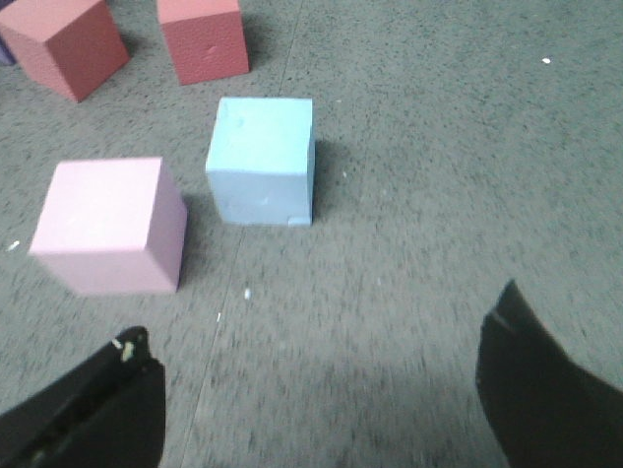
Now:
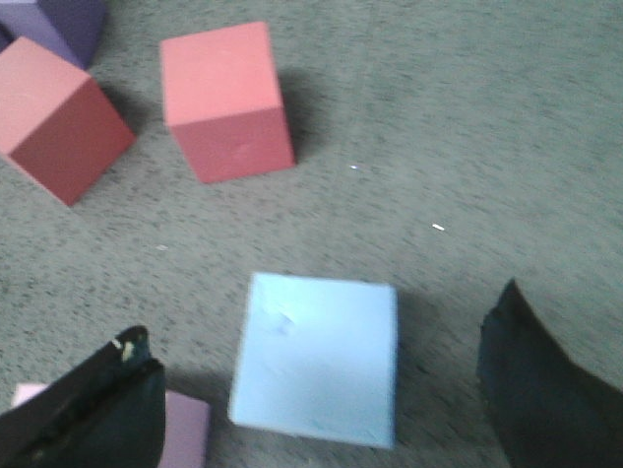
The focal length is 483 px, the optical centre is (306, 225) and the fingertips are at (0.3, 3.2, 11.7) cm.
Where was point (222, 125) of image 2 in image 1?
[198, 25]
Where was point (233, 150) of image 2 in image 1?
[205, 51]
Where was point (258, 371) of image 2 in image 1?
[222, 146]
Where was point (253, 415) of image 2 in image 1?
[219, 165]
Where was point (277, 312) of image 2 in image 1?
[235, 116]
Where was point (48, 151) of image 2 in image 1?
[72, 47]
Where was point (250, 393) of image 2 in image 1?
[217, 154]
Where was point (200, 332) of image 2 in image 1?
[180, 172]
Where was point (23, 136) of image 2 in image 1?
[55, 31]
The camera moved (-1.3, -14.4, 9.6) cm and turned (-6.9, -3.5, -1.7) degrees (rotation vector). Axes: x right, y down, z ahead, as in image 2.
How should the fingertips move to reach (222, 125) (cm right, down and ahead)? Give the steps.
Match in image 1: (198, 25)
Lens distortion: small
With the camera's turn undone = (198, 25) rotated by (6.9, 3.5, 1.7) degrees = (230, -47)
Parallax in y = -47 - 125 = -172 px
Pixels from centre = -47 - 225 = -272 px
Depth = (focal length * move down - pixels from centre * move ahead) / parallax = (483 * (-14.4) - (-272) * 9.6) / (-172) = (-6955.2 - (-2611.2)) / (-172) = -4344 / (-172) = 25.3 cm
Right of the camera = (x - centre x) * depth / focal length = (222 - 306) * 25.3 / 483 = -4.4 cm
Down from the camera = (y - centre y) * depth / focal length = (125 - 225) * 25.3 / 483 = -5.2 cm
From the fingertips = (right, down, depth) - fingertips = (-4.4, -5.2, 25.3) - (0.3, 3.2, 11.7) = (-4.7, -8.4, 13.6) cm
Between the fingers? no
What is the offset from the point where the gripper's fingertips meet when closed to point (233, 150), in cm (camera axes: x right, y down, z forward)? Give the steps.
Match in image 1: (205, 51)
Lens distortion: small
With the camera's turn undone = (205, 51) rotated by (6.9, 3.5, 1.7) degrees = (237, -18)
Parallax in y = -18 - 150 = -168 px
Pixels from centre = -18 - 225 = -243 px
Depth = (focal length * move down - pixels from centre * move ahead) / parallax = (483 * (-14.4) - (-243) * 9.6) / (-168) = (-6955.2 - (-2332.8)) / (-168) = -4622.4 / (-168) = 27.5 cm
Right of the camera = (x - centre x) * depth / focal length = (233 - 306) * 27.5 / 483 = -4.2 cm
Down from the camera = (y - centre y) * depth / focal length = (150 - 225) * 27.5 / 483 = -4.3 cm
From the fingertips = (right, down, depth) - fingertips = (-4.2, -4.3, 27.5) - (0.3, 3.2, 11.7) = (-4.5, -7.5, 15.8) cm
Between the fingers? no
